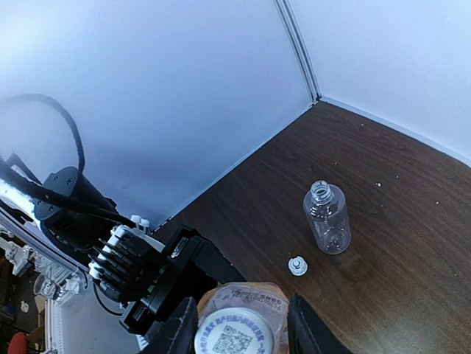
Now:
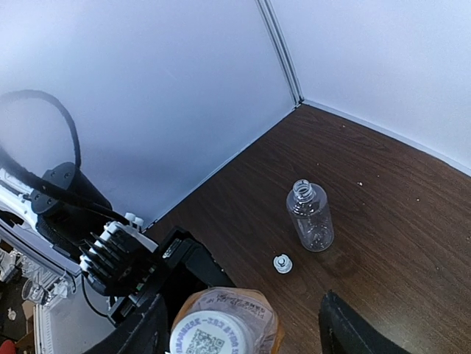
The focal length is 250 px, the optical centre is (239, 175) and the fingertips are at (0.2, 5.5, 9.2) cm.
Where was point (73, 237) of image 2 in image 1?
[79, 243]
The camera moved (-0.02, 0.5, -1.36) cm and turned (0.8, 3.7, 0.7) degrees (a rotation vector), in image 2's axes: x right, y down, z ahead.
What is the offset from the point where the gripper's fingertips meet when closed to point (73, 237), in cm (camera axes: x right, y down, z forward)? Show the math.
Match in image 1: (79, 243)
Lens distortion: too large to triangulate
Depth by eye ≈ 17.6 cm
Right of the camera ≈ -14.1 cm
Down from the camera ≈ 5.2 cm
Offset = (right, down, depth) - fingertips = (-14.1, 5.2, 17.6) - (0.2, 5.5, 9.2) = (-14.3, -0.3, 8.4) cm
Would closing now pinch that exact spot? no
